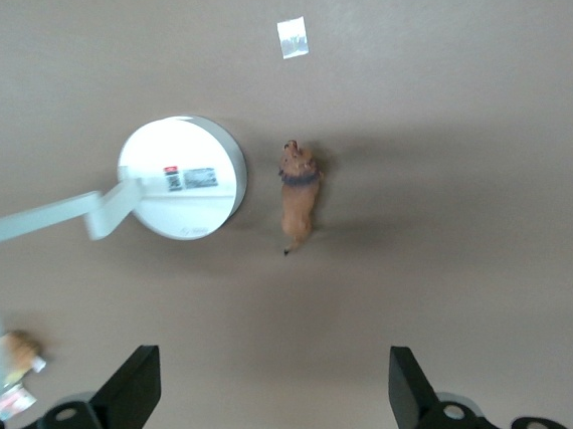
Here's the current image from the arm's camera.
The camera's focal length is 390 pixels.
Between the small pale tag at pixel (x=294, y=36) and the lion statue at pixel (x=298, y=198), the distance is 0.14 metres.
